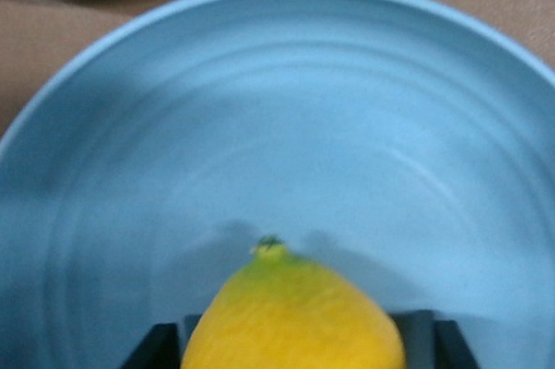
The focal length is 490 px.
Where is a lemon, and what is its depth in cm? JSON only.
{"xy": [295, 367], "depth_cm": 10.8}
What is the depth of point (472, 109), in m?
0.140
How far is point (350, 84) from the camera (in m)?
0.142
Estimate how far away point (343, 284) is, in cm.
13.2
